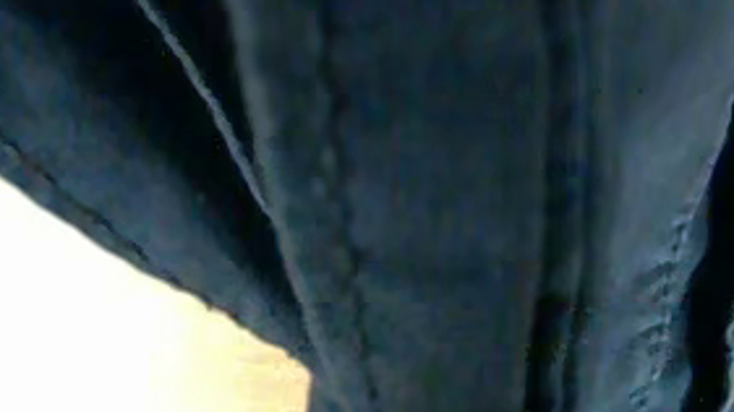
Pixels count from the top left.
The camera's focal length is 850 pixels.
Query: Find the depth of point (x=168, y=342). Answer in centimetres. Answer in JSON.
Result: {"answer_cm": 38.3}
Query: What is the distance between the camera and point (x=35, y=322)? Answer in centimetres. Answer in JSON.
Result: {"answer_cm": 38.8}
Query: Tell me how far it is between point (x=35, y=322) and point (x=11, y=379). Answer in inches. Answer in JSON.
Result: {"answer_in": 1.3}
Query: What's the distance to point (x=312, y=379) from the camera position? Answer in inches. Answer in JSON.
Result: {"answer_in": 14.9}
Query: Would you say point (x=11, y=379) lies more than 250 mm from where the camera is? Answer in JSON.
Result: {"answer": true}
